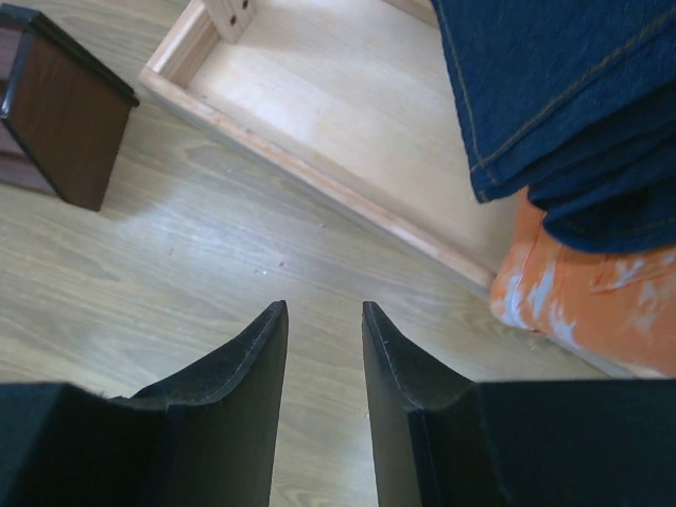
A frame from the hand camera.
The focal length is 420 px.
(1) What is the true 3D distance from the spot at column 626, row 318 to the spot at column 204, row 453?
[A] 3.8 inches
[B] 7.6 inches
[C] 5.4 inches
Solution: [B] 7.6 inches
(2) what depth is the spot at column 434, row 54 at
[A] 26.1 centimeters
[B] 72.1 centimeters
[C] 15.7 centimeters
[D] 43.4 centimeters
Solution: [D] 43.4 centimeters
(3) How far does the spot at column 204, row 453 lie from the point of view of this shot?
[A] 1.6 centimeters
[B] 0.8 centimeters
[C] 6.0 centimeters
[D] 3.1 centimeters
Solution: [C] 6.0 centimeters
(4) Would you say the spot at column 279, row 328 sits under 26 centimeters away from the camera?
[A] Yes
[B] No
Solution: [A] Yes
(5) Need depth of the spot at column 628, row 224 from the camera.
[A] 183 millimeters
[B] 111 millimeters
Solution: [A] 183 millimeters
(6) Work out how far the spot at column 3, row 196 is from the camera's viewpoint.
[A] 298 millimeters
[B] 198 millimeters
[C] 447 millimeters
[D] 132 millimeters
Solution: [C] 447 millimeters
